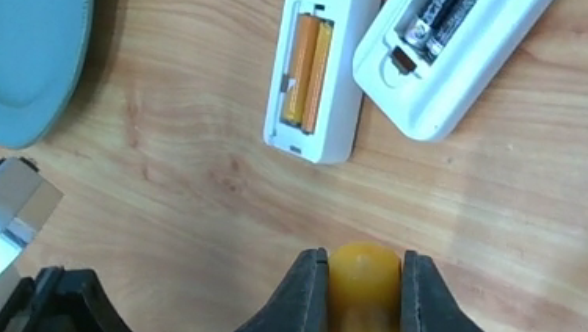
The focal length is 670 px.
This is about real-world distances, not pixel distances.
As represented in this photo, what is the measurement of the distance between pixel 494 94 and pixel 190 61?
0.176 meters

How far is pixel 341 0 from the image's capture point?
0.842ft

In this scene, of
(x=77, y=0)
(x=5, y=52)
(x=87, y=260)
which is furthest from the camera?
(x=5, y=52)

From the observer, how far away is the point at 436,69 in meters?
0.226

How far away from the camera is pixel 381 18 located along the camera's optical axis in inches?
9.80

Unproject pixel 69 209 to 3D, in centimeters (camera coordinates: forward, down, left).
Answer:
(45.5, 2.9, 14.5)

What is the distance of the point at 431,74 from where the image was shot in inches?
8.95

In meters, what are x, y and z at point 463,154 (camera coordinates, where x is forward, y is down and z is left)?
(0.245, -0.004, -0.063)

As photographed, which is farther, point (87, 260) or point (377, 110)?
point (87, 260)

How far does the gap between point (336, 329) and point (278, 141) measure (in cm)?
16.1

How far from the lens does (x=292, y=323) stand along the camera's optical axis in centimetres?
10.1

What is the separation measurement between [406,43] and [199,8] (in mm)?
146

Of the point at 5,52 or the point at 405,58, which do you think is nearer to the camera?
the point at 405,58

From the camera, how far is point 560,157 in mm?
218

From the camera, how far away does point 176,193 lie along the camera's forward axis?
0.372 metres

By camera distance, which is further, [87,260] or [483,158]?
[87,260]

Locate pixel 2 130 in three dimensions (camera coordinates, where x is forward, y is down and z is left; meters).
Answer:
(0.472, -0.023, 0.193)

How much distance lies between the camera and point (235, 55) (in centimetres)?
33.1

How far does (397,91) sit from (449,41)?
27 millimetres

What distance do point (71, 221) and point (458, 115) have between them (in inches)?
11.98

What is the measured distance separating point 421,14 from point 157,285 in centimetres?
23.1

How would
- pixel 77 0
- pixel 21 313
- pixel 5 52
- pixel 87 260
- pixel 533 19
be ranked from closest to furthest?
pixel 533 19 < pixel 21 313 < pixel 77 0 < pixel 87 260 < pixel 5 52

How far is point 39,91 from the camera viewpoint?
0.446 meters
